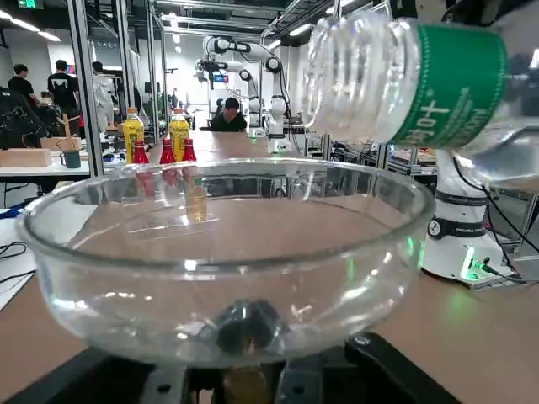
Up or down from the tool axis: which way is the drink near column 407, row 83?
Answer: For pointing at the drink near column 407, row 83, the required vertical shift in the gripper's frame is up.
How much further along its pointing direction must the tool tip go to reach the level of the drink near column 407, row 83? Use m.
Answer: The approach depth from the fingertips to the drink near column 407, row 83 is about 0.024 meters.
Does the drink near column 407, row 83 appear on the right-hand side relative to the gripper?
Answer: yep
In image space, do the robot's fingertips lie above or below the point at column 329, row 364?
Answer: The robot's fingertips appear above the point at column 329, row 364 in the camera image.
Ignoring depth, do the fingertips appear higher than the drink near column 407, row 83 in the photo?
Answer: Nope.
